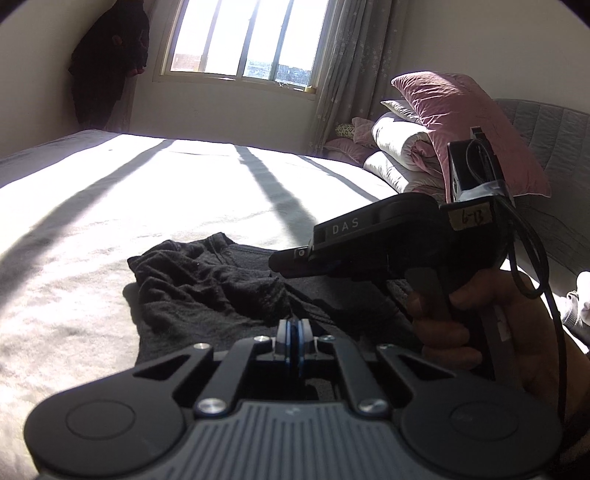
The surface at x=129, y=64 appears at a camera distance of 55.1 in.
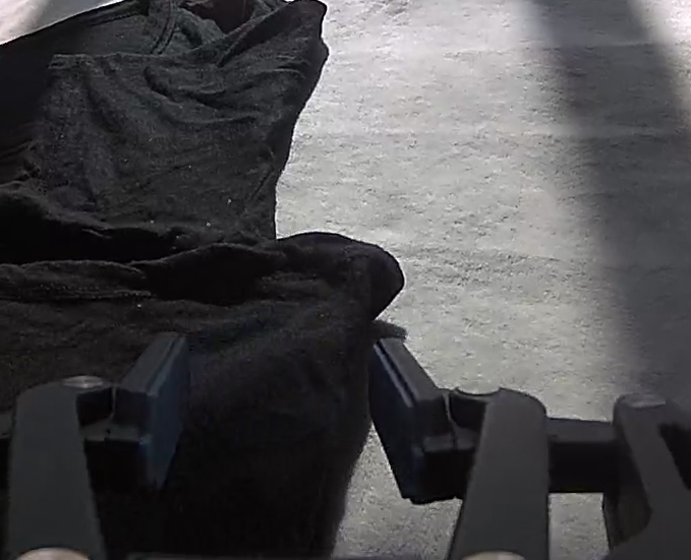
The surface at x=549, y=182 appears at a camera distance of 10.3 in.
